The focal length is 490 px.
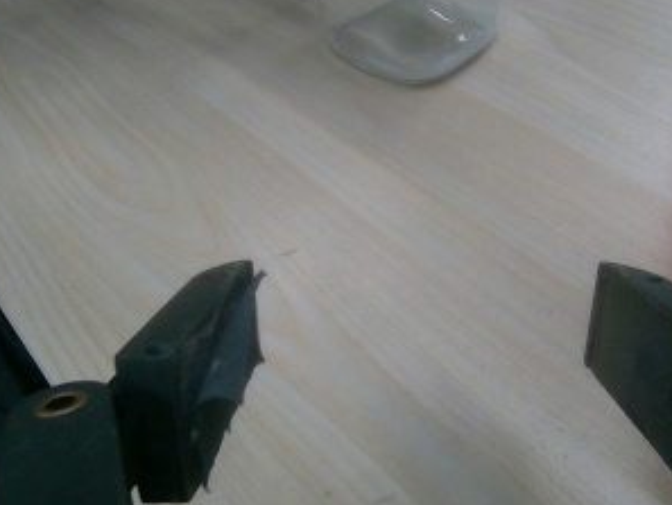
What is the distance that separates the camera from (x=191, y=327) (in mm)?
73

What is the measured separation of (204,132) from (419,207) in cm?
10.1

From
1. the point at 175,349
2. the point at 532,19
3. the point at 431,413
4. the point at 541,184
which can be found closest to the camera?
the point at 175,349

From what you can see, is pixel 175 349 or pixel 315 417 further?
pixel 315 417

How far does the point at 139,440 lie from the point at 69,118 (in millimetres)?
210

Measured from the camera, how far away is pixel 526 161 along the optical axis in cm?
18.8

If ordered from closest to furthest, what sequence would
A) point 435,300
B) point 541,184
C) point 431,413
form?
point 431,413, point 435,300, point 541,184

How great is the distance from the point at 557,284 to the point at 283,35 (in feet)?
0.613

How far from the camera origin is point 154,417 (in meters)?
0.068

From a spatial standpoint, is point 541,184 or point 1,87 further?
point 1,87

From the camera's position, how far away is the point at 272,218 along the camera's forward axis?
186 mm

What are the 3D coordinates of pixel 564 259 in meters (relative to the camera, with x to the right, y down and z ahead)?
(0.078, 0.002, 0.161)

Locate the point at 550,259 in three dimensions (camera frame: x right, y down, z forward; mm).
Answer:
(73, 2, 162)

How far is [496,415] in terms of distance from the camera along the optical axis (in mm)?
135

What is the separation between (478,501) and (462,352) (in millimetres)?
41

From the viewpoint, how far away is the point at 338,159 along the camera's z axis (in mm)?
200

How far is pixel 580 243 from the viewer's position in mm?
164

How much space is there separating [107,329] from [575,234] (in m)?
0.162

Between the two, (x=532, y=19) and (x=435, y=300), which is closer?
(x=435, y=300)

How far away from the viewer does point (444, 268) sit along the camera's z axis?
0.165 m

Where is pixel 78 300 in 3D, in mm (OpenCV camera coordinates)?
(-88, 16, 176)

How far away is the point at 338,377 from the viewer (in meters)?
0.148

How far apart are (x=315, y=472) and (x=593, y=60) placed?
0.699 feet
